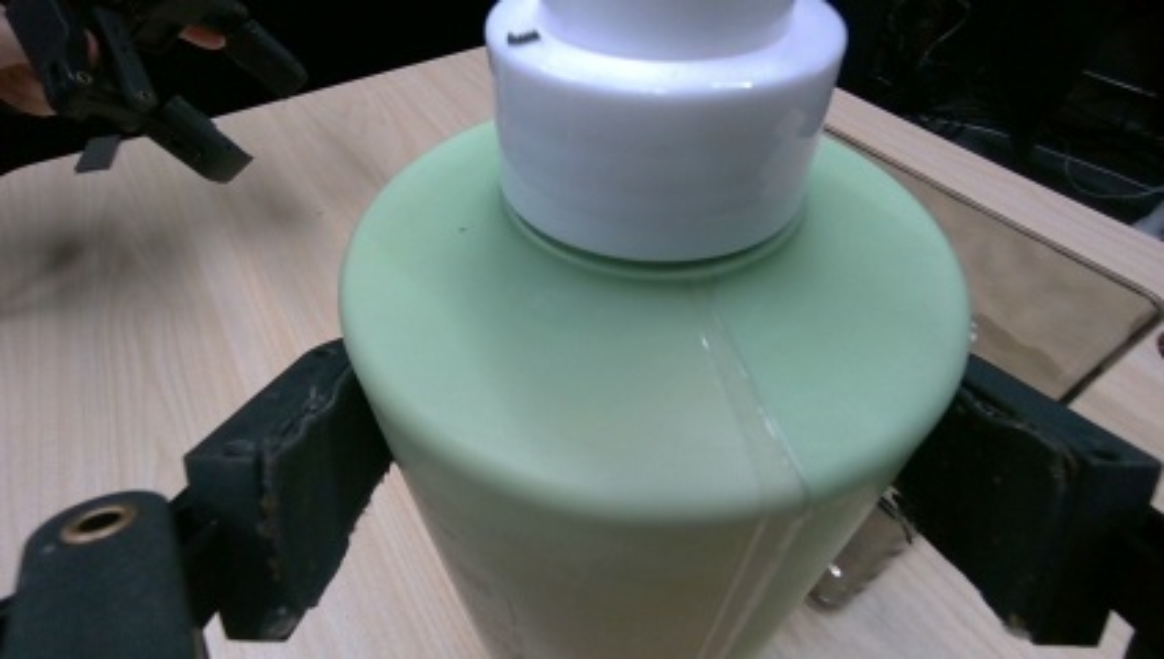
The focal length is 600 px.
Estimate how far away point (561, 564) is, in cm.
6.2
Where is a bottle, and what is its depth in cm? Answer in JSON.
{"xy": [657, 308], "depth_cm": 6.3}
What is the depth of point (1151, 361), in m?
0.297
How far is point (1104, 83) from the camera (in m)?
1.646
